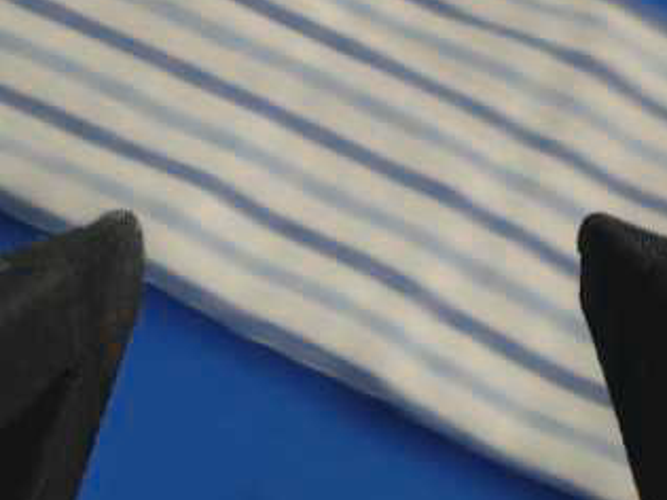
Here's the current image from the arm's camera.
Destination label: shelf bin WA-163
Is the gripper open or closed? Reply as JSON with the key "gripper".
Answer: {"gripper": "open"}
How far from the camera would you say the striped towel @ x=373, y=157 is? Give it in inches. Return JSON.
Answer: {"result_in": 12.5}
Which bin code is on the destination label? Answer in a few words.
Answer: WA-163
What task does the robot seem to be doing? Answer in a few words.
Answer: Handling a striped cloth, perhaps to fold it
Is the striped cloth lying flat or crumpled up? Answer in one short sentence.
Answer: The striped cloth is lying mostly flat.
